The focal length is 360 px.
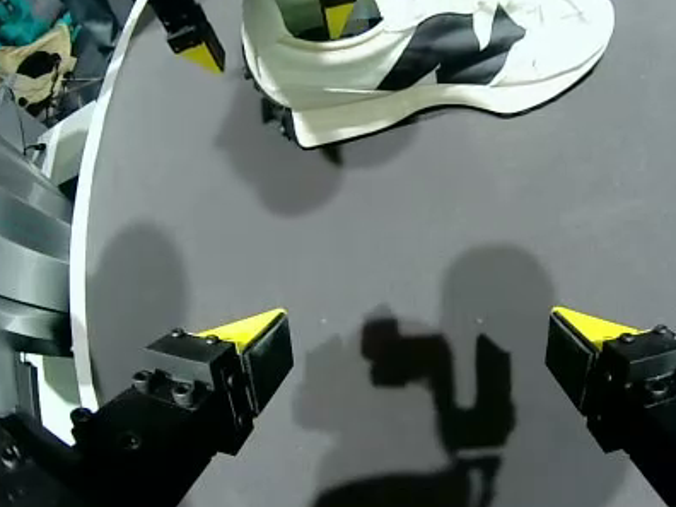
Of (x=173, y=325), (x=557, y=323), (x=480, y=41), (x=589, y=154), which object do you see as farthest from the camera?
(x=173, y=325)

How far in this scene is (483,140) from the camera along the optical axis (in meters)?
0.232

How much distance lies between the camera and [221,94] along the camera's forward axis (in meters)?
0.306

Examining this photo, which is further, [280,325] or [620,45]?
[620,45]

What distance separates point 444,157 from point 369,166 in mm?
54

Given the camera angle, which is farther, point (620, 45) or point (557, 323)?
point (620, 45)

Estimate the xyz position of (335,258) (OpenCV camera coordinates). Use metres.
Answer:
(-0.002, 0.003, 0.243)

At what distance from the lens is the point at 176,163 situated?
30.0 cm

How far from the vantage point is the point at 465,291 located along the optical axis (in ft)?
0.709

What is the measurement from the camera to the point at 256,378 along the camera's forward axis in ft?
0.311

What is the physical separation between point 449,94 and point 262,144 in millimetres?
151

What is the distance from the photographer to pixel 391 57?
18.2 cm

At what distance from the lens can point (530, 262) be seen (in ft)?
0.682

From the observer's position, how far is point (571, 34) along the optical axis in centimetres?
18.0

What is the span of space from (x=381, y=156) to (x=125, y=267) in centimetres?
24.8

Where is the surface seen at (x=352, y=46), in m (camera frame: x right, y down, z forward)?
(0.004, -0.113, 0.177)

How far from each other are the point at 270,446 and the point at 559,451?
0.190m

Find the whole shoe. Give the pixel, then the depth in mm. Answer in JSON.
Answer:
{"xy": [437, 33], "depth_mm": 172}
